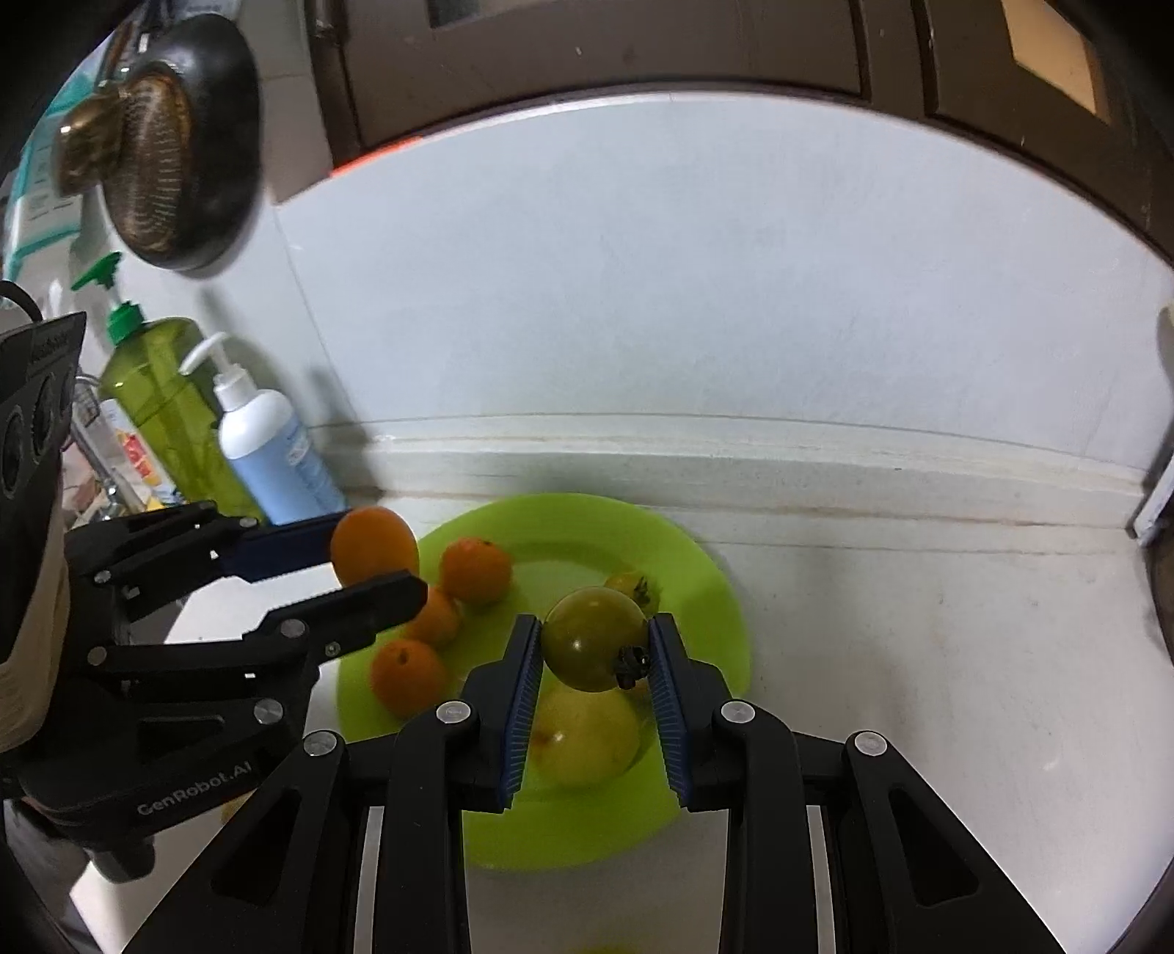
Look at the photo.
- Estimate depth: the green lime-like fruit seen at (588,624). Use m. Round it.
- approx. 0.11 m
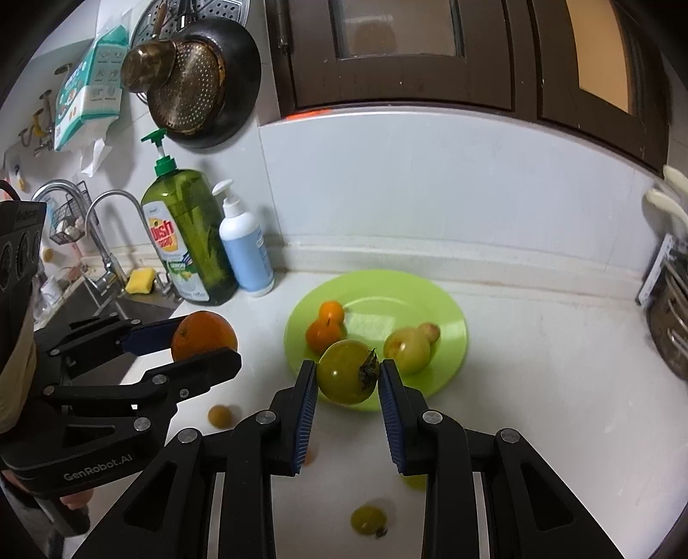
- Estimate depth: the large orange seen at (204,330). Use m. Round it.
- approx. 0.12 m
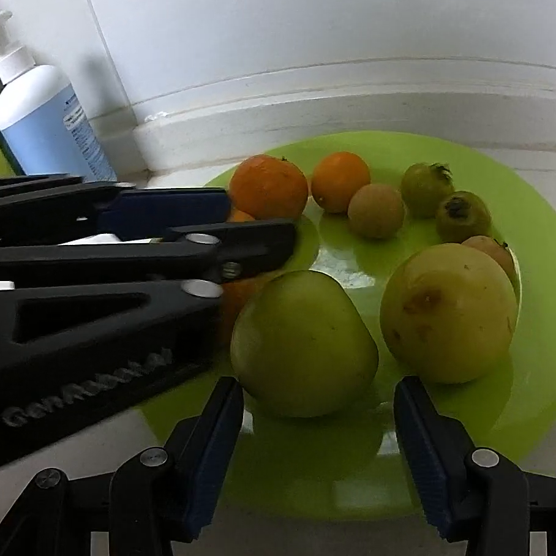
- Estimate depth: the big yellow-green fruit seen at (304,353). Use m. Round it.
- approx. 0.11 m
